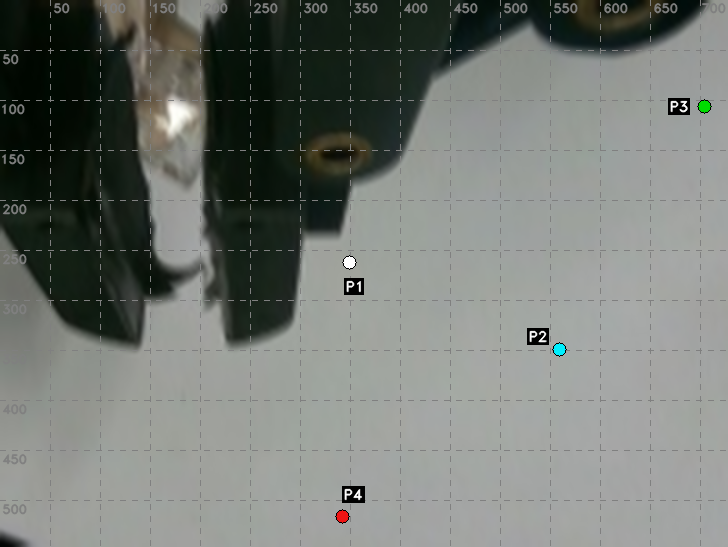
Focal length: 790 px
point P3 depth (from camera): 0.226 meters
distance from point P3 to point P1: 0.118 meters
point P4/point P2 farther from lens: point P4
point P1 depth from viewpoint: 0.281 meters
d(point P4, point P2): 0.157 meters
